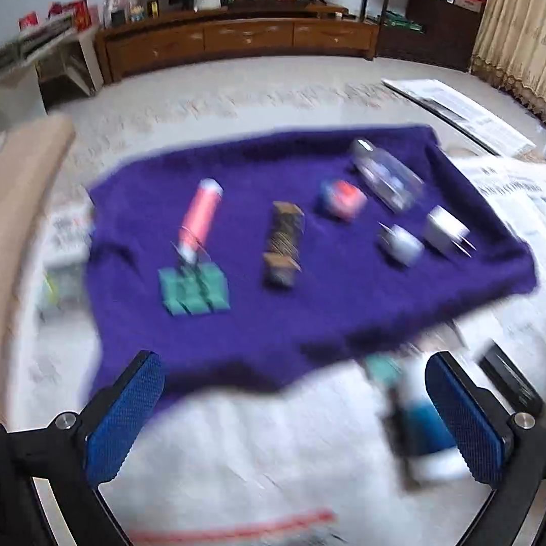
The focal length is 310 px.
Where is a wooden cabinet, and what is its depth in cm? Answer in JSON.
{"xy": [239, 37], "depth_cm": 153.9}
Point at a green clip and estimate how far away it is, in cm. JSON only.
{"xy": [193, 291], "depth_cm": 20.6}
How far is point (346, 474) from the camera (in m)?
0.156
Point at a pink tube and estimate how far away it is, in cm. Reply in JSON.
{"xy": [201, 217], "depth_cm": 24.6}
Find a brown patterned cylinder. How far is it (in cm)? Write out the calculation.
Location: (285, 237)
Opposite edges: (266, 244), (298, 246)
Size in the image = √((298 − 266)² + (246 − 244)²) = 32 px
Physical size ≈ 2.5 cm
Depth = focal length × physical size ÷ size in the image = 310 × 2.5 ÷ 32 = 24.2 cm
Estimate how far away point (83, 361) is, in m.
0.182
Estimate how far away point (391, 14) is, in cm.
171.3
